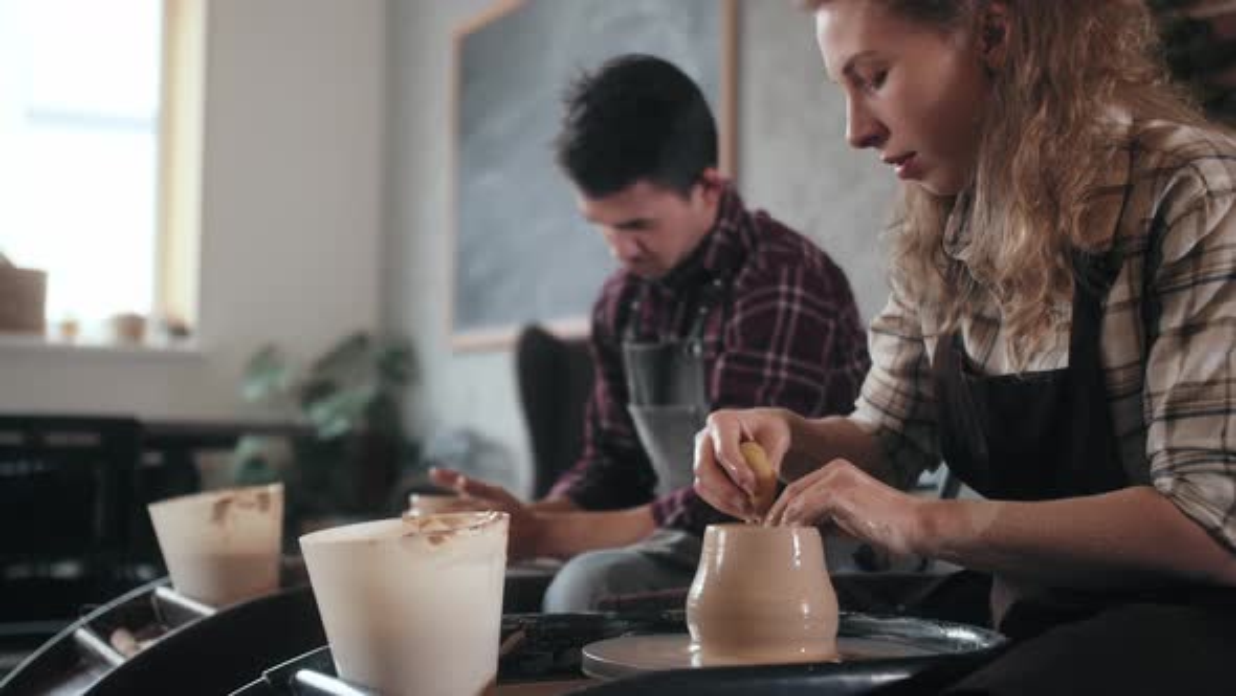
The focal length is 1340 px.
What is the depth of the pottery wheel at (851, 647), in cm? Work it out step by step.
Edges: (581, 657), (992, 631)
Actual size ≈ 27.5 cm
Size in pixels = √((992 − 581)² + (657 − 631)²) = 412 px
Depth = focal length × actual size / size in pixels = 1340 × 27.5 / 412 = 89.4 cm
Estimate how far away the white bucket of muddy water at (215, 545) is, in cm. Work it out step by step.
Edges: (148, 515), (284, 515)
Actual size ≈ 13.8 cm
Size in pixels = 284 − 148 = 136 px
Depth = focal length × actual size / size in pixels = 1340 × 13.8 / 136 = 136.0 cm
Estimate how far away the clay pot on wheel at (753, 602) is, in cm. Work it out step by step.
Edges: (686, 606), (838, 606)
Actual size ≈ 10.1 cm
Size in pixels = 838 − 686 = 152 px
Depth = focal length × actual size / size in pixels = 1340 × 10.1 / 152 = 89.0 cm
